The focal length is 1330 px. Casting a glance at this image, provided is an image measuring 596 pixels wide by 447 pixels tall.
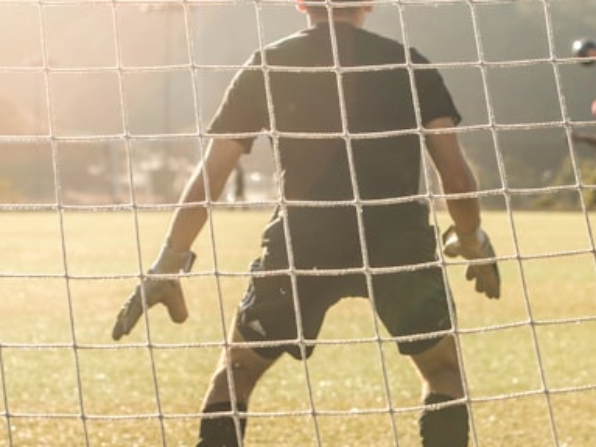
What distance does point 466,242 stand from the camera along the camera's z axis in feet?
14.2

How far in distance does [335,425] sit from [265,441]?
2.01ft

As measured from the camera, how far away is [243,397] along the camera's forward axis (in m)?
4.30

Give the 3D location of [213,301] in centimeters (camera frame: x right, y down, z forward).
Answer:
(-89, 82, 1410)

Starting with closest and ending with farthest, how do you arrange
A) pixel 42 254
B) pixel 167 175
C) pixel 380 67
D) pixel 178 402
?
pixel 380 67 < pixel 178 402 < pixel 42 254 < pixel 167 175

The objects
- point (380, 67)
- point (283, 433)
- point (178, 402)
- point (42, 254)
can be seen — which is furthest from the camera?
point (42, 254)

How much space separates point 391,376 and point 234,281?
6.93 metres

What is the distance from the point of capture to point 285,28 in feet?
251

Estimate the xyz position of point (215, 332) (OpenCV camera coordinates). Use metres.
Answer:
(-0.70, 0.93, 11.36)

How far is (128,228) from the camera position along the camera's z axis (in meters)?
29.1

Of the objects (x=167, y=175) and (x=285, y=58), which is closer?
(x=285, y=58)

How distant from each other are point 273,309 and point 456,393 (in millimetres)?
638

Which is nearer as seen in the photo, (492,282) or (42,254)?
(492,282)

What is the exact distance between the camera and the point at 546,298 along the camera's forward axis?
12.8 m

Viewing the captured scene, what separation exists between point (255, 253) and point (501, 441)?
1222 cm

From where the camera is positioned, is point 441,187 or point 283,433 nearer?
point 441,187

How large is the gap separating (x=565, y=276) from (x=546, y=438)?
912 centimetres

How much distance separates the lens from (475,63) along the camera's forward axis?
12.0 ft

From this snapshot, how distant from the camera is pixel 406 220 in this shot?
433 cm

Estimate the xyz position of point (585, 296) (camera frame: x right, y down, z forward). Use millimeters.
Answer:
(2725, 691, 12755)

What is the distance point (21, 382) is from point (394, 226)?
169 inches

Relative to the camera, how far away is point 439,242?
4445 mm

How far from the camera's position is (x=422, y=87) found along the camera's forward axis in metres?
4.22
